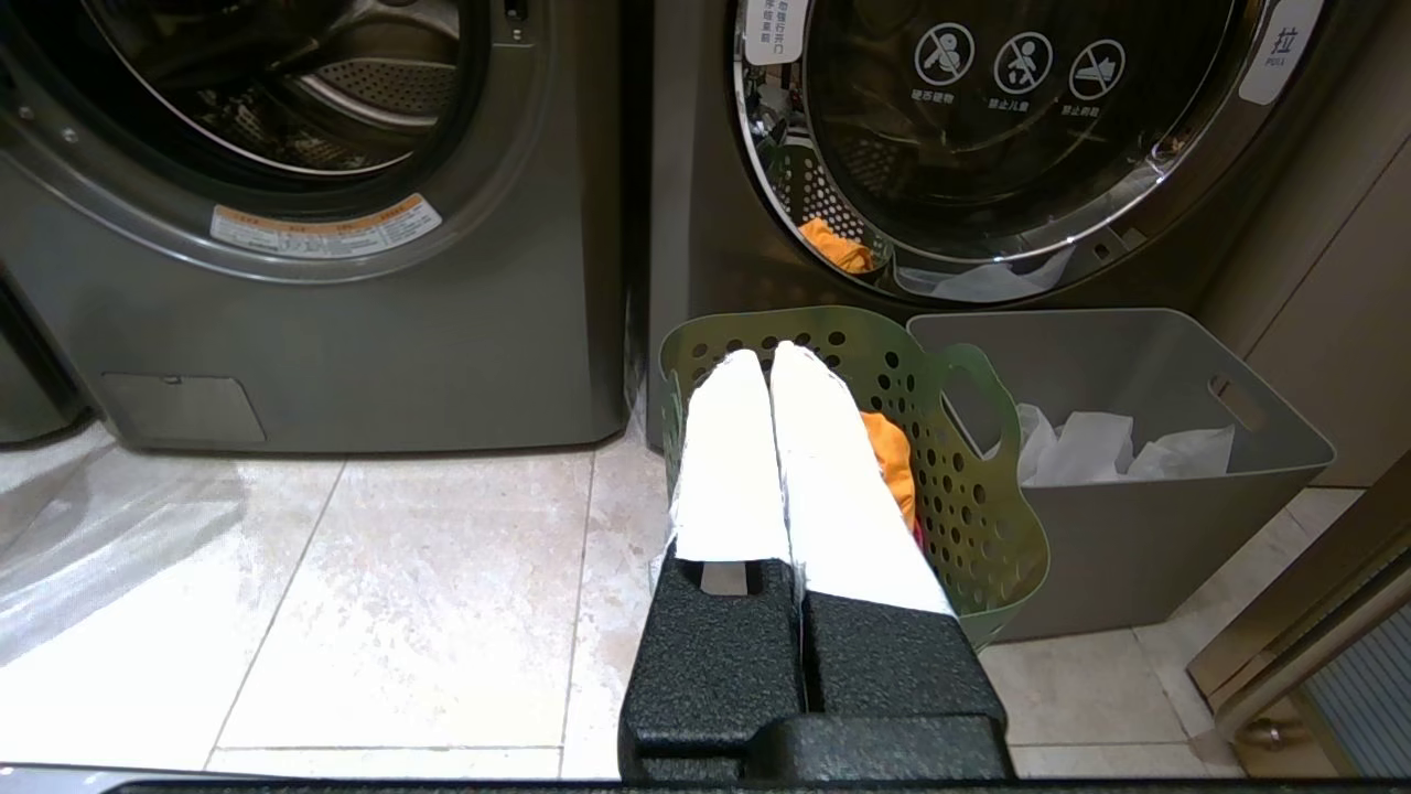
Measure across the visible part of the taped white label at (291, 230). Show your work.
True span ≈ 24.9 cm
Edge pixels: (211, 235), (440, 223)
Span in pixels = √((440 - 211)² + (235 - 223)²) = 229 px
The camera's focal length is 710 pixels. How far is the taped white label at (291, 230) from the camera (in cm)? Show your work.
Depth = focal length · true span / span in pixels = 710 · 24.9 / 229 = 77.2 cm
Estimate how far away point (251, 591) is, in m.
0.813
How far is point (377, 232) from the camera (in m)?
0.790
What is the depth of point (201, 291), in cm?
78.3
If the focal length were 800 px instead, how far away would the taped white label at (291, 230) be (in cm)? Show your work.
Depth = focal length · true span / span in pixels = 800 · 24.9 / 229 = 87.0 cm
